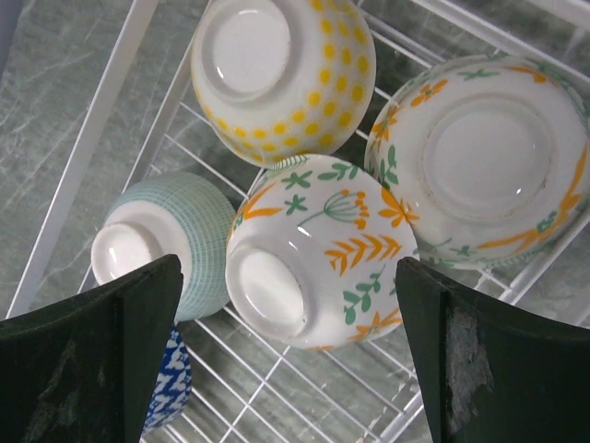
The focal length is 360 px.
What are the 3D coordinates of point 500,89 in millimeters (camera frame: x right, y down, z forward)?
(87, -56, 157)

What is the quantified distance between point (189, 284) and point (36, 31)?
333mm

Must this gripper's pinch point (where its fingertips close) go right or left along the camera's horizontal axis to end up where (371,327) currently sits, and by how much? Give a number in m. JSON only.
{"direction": "right", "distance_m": 0.039}

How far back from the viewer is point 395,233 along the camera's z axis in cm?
18.0

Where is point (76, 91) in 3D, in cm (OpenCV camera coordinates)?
(-22.4, -12.5, 35.5)

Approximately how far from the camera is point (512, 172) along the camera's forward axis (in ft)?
0.508

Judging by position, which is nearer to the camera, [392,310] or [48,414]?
[48,414]

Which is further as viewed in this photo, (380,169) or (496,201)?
(380,169)

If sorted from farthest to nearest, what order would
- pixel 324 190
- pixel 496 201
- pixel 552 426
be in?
1. pixel 324 190
2. pixel 496 201
3. pixel 552 426

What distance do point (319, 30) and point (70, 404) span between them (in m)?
0.179

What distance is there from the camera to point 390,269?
178mm

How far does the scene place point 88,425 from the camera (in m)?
0.084

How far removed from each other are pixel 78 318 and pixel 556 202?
18.1cm

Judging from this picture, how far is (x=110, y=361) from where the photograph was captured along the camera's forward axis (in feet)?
0.303

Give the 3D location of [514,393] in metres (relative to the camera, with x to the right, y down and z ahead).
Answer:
(0.041, 0.033, 0.068)

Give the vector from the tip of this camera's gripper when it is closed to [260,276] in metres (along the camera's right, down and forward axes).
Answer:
(-0.018, 0.013, 0.037)

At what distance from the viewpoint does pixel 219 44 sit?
194mm

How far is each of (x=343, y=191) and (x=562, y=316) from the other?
18.3 centimetres

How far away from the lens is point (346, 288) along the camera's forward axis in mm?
171

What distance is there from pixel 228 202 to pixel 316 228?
10.3 centimetres

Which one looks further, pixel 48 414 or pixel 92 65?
pixel 92 65

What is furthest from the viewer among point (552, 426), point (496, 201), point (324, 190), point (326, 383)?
point (326, 383)

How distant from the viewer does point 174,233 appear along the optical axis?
0.224 metres

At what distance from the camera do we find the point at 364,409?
29.1cm

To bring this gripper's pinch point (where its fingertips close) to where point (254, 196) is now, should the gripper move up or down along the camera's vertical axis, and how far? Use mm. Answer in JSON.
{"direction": "up", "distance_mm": 29}

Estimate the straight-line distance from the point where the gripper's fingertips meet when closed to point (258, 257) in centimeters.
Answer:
3.6
